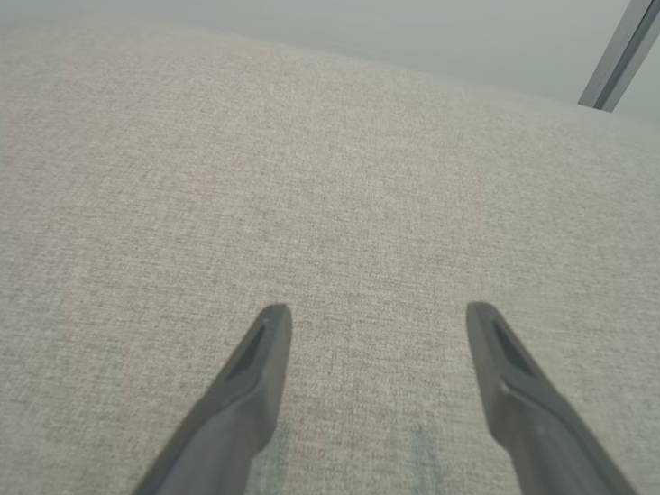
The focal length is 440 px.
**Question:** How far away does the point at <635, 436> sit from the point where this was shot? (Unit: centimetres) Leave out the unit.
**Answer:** 13.8

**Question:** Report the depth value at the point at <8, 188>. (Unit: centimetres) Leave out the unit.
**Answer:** 20.5

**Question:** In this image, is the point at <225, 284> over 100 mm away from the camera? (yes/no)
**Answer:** yes

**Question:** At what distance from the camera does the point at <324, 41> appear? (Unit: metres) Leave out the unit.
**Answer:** 0.645

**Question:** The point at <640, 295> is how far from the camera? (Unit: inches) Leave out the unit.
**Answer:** 7.3

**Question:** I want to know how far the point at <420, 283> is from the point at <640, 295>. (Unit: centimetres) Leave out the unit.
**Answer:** 10.6

